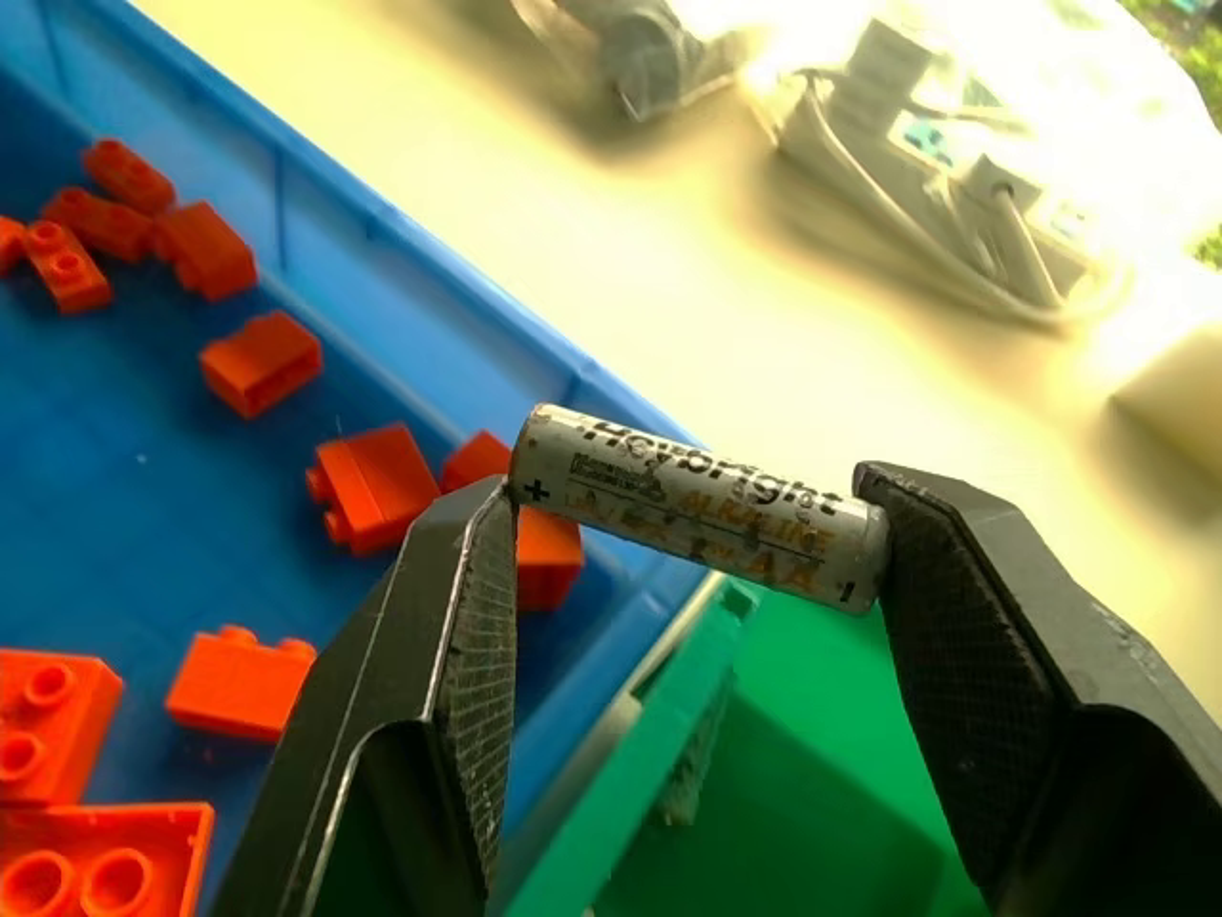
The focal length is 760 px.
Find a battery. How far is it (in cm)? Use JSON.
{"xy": [676, 497], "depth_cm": 9.4}
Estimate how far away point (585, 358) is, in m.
0.207
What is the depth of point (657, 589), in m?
0.175
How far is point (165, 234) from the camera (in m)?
0.251
